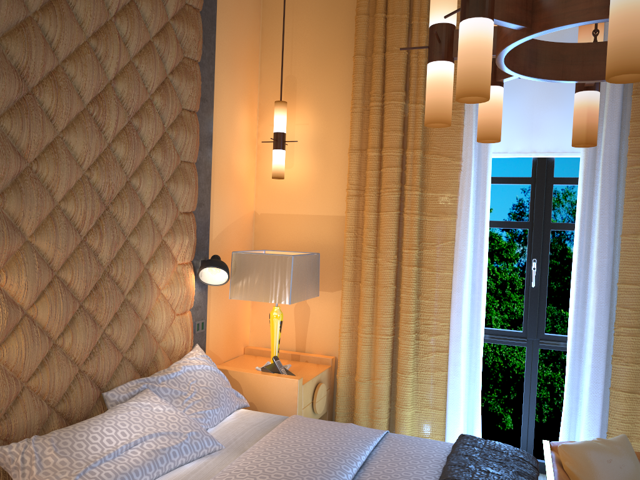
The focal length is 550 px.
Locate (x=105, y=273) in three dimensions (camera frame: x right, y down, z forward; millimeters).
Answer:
(-1015, 103, 2619)

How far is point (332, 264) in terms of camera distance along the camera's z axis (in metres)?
3.96

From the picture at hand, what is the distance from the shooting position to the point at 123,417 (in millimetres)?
2424

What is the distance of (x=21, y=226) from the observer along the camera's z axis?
7.11 ft

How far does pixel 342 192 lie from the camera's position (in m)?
3.92

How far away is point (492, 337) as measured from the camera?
12.6ft

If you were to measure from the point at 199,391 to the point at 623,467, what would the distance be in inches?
80.2

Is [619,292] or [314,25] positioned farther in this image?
[314,25]

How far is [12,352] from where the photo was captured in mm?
2141

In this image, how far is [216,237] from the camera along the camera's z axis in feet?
12.1

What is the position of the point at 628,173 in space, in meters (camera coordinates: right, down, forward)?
(1.76, -0.45, 3.17)

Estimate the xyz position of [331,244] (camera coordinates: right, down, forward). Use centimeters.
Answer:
(8, -5, 396)

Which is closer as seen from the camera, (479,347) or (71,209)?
(71,209)

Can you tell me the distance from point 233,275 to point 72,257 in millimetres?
1172

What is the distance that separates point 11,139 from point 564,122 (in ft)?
10.4

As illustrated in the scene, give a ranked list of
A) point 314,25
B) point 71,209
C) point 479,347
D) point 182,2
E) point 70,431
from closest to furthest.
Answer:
point 70,431 < point 71,209 < point 182,2 < point 479,347 < point 314,25

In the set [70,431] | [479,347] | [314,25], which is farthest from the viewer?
[314,25]

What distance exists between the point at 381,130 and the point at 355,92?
0.31 m

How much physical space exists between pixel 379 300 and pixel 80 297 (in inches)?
73.1

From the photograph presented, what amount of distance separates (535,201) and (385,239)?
105cm

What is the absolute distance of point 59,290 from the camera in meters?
2.34

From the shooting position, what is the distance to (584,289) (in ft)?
10.9

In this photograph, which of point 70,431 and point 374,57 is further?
point 374,57
